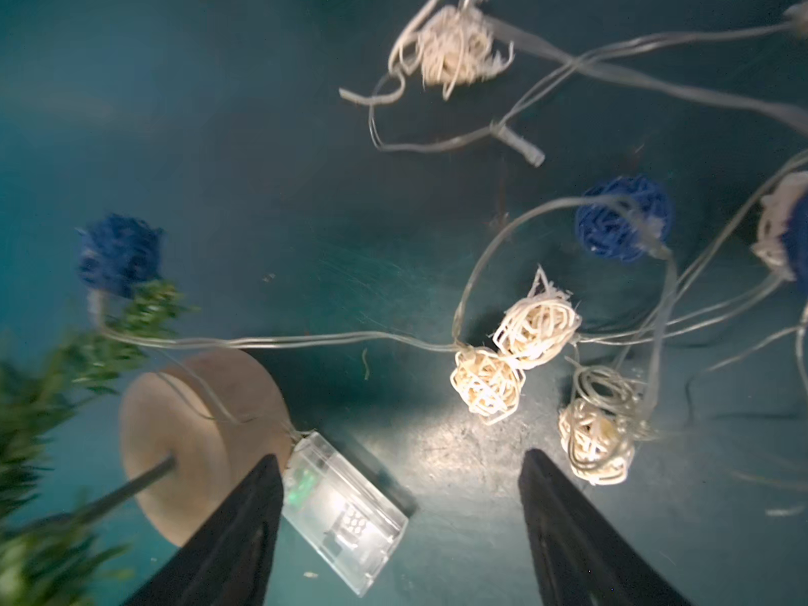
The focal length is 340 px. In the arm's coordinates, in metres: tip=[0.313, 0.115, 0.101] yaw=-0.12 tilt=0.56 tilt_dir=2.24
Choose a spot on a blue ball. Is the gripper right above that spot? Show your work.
Blue ball: pixel (606, 234)
Going straight down, the gripper lands at: (468, 387)
Offset right in the picture ≈ 0.054 m
Offset up in the picture ≈ 0.068 m
Picture right, in the arm's axes = (cos(yaw), sin(yaw)) = (cos(-0.12), sin(-0.12)) = (0.993, -0.120)
Picture up, in the arm's axes = (-sin(yaw), cos(yaw)) = (0.120, 0.993)
Move = offset right × picture right + offset up × picture up = 0.054 × (0.993, -0.120) + 0.068 × (0.120, 0.993) = (0.062, 0.061) m
Target = tip + move = (0.313, 0.115) + (0.062, 0.061) = (0.375, 0.176) m
Length of the move = √(0.062² + 0.061²) = 0.087 m
Lined up (within 0.02 m)? 0.087 ≥ 0.02, so no
